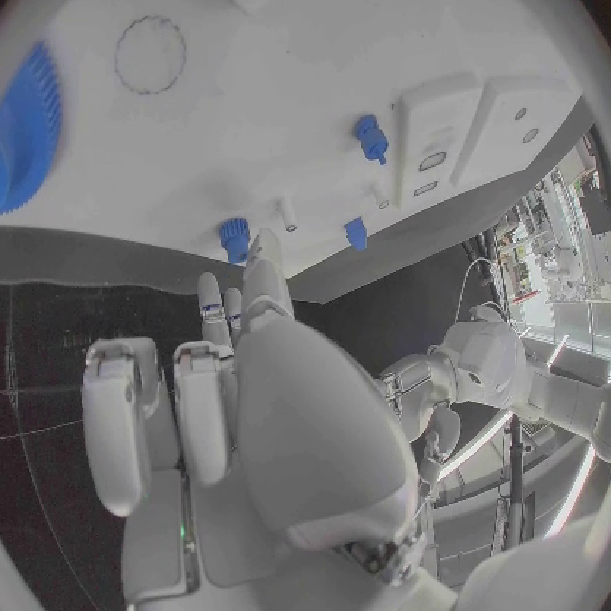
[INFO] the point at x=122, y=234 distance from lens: 89 millimeters
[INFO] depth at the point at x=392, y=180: 153 millimeters
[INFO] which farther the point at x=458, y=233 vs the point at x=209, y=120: the point at x=458, y=233
